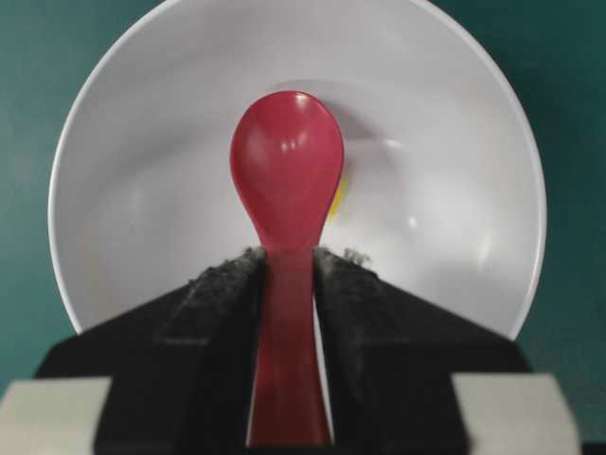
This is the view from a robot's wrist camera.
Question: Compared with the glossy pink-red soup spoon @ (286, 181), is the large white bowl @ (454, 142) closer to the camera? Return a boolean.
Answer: False

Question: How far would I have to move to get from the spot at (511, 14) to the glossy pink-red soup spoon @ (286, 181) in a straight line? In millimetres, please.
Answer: 137 millimetres.

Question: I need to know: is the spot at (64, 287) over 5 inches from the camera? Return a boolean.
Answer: True

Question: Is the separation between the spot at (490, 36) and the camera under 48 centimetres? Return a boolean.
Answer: True

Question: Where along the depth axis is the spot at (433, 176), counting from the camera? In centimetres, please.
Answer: 23.0 centimetres.

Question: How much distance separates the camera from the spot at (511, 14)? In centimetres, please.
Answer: 25.3 centimetres.

